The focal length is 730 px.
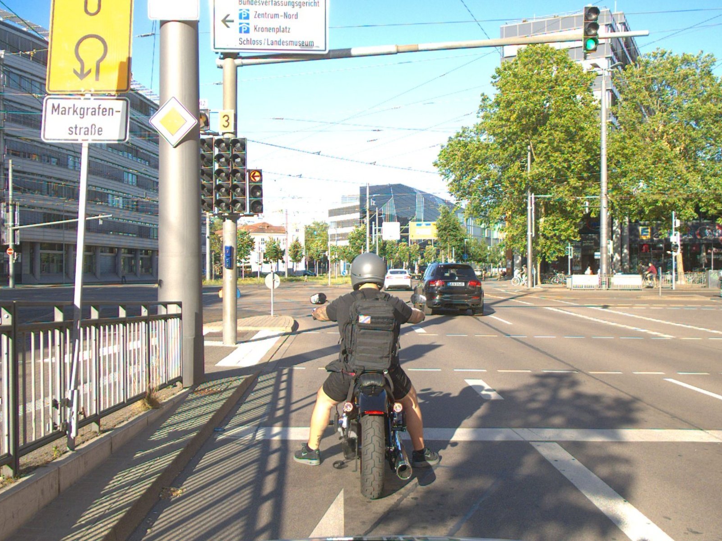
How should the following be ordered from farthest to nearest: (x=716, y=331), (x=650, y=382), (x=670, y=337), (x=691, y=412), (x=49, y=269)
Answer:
1. (x=49, y=269)
2. (x=716, y=331)
3. (x=670, y=337)
4. (x=650, y=382)
5. (x=691, y=412)

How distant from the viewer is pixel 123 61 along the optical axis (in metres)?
5.23

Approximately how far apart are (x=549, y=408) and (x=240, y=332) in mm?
9649

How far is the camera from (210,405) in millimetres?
7357

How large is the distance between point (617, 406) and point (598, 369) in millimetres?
3051

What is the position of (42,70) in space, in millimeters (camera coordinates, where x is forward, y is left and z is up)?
(5072, 2214, 1330)

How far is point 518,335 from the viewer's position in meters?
17.1

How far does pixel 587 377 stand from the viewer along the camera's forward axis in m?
10.6

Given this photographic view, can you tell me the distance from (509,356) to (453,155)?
54.2m

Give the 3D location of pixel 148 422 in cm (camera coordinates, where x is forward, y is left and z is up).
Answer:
(628, 183, -124)

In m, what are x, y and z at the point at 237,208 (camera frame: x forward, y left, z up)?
(13.75, 2.34, 1.11)

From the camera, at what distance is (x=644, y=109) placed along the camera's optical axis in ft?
217

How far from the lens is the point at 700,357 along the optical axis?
1312cm

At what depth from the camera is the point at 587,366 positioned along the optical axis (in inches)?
455

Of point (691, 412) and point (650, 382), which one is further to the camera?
point (650, 382)

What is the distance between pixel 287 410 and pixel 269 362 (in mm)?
3683

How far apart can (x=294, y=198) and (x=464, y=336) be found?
28.7m

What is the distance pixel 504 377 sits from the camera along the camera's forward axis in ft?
34.0

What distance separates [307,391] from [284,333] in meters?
7.47

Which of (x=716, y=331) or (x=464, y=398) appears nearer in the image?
(x=464, y=398)

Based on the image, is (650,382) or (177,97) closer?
(177,97)

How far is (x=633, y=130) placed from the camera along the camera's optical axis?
69434 mm

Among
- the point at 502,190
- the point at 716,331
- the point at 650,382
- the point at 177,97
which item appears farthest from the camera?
the point at 502,190
